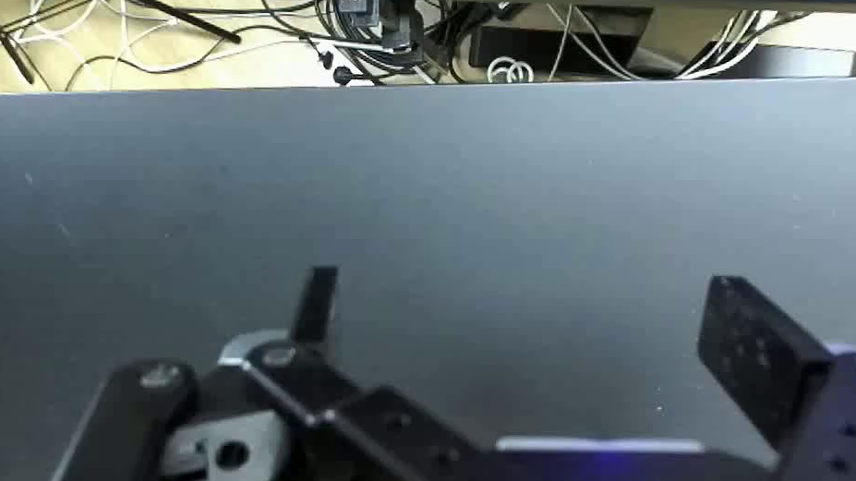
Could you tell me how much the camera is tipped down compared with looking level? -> 77 deg.
